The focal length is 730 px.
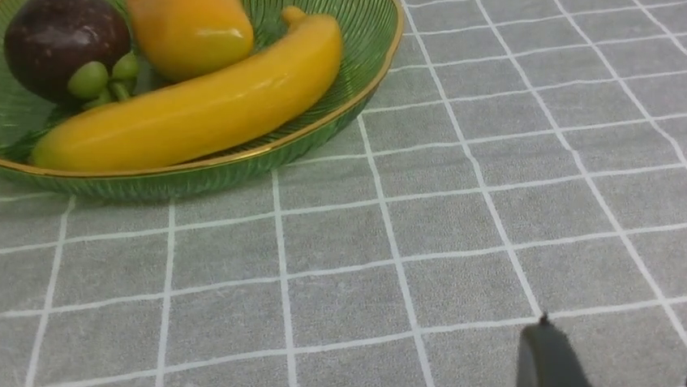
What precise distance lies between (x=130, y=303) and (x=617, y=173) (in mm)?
225

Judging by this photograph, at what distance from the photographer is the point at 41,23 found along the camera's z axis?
0.370 meters

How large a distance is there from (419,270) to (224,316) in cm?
8.2

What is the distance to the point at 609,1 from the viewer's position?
1.563ft

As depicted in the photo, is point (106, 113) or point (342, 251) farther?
point (106, 113)

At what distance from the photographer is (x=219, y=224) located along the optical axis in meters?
0.333

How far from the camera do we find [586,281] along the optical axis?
29.4 centimetres

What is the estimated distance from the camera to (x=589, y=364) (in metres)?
0.263

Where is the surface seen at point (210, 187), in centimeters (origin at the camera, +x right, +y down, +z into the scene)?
(-5.9, -0.2, 32.5)

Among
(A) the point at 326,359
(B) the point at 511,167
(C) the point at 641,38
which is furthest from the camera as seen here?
(C) the point at 641,38

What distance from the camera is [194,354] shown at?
0.277 metres

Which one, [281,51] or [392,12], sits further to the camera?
[392,12]

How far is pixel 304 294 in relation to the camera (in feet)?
0.975

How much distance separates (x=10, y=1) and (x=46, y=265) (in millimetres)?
201

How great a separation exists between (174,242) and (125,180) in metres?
0.036

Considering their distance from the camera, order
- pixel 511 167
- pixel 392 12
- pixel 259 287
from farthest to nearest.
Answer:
pixel 392 12 → pixel 511 167 → pixel 259 287

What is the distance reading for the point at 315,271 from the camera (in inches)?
12.07

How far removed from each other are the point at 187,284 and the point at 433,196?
0.117m

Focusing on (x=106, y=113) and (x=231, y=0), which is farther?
(x=231, y=0)

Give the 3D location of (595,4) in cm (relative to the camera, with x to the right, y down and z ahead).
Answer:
(16.2, -12.1, 47.6)

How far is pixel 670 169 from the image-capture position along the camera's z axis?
344 millimetres

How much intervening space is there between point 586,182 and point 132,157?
20.8 cm

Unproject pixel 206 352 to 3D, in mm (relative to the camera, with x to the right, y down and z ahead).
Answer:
(-52, 60, 277)
